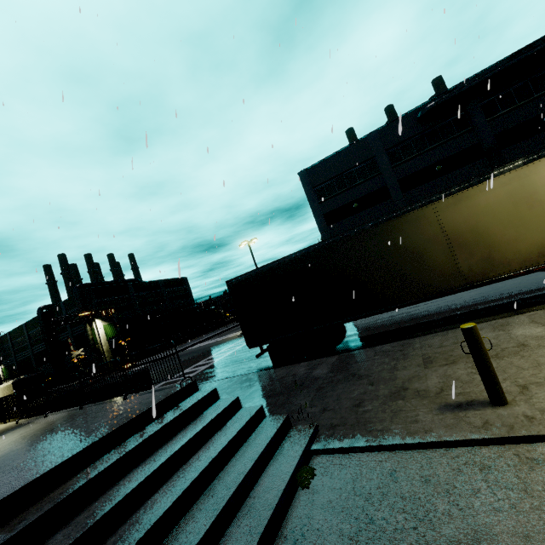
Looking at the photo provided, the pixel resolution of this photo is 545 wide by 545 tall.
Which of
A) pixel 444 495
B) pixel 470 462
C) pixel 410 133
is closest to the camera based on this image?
pixel 444 495

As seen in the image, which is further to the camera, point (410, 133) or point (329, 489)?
point (410, 133)

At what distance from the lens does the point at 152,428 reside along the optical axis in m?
4.61

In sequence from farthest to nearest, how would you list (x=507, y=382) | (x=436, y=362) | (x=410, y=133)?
(x=410, y=133) → (x=436, y=362) → (x=507, y=382)

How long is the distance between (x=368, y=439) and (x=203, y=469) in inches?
97.5

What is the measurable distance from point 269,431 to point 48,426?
5.85m

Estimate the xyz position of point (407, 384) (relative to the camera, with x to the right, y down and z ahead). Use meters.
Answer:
(2.73, 2.26, 5.51)

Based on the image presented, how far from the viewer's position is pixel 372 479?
3.54 m

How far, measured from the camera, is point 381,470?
3.65m

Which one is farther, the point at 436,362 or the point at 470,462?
the point at 436,362

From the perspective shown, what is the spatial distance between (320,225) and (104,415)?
2756cm

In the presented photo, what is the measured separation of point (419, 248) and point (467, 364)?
12.0ft

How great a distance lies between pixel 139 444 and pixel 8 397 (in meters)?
10.1

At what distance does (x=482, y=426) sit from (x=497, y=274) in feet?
17.1

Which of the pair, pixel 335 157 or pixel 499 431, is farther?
pixel 335 157

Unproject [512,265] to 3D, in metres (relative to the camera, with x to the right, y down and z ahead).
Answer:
(6.27, -0.19, 7.12)

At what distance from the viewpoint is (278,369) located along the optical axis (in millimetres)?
10047

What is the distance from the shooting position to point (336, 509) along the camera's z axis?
3281mm

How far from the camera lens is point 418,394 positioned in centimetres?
498

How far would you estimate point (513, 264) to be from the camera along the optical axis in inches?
280

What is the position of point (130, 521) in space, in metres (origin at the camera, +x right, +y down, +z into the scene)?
(-1.68, 2.95, 3.22)

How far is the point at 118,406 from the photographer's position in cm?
608

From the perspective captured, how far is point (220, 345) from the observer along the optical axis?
2770cm
